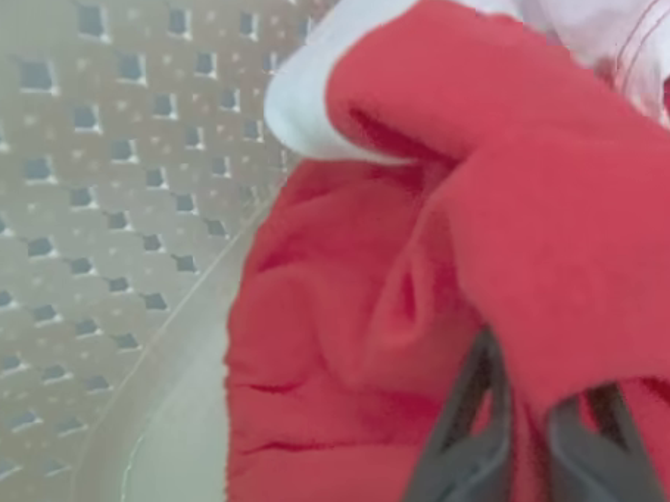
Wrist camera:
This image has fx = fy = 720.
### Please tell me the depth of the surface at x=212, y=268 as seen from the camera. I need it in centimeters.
19.0

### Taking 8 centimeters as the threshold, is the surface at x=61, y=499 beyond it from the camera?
Yes.

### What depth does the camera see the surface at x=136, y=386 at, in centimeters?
19.1

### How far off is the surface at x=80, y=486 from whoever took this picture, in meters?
0.188

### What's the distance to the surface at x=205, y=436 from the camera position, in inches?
8.0

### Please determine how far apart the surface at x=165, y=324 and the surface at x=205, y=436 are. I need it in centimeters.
3.5

